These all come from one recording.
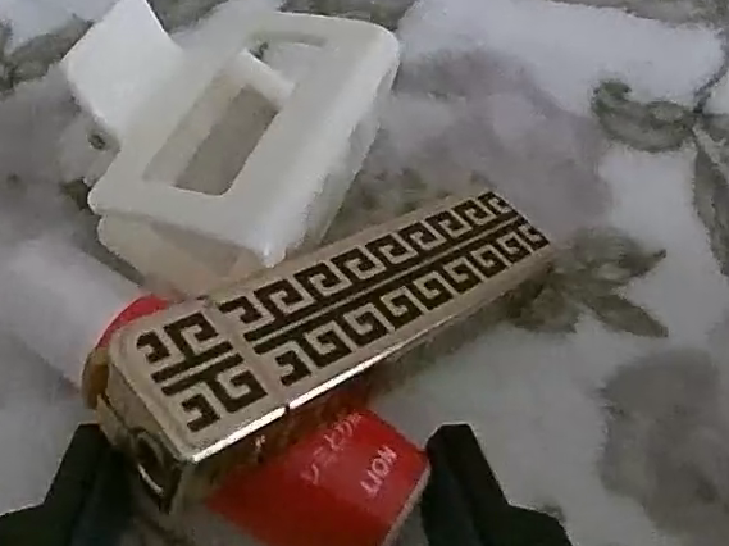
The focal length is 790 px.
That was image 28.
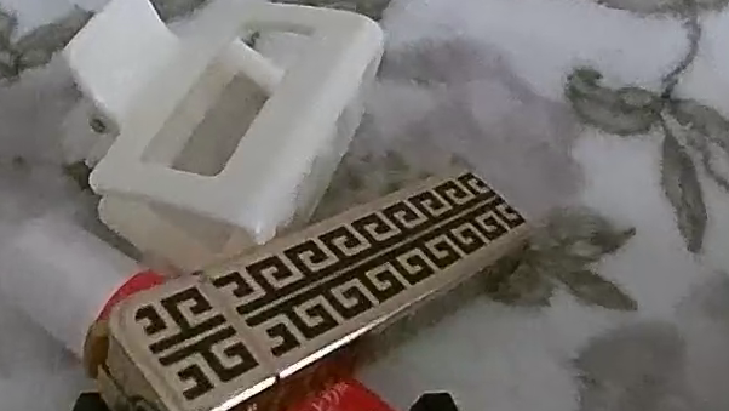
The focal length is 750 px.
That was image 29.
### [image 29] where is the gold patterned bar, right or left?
Left

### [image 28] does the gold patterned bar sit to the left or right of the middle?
Left

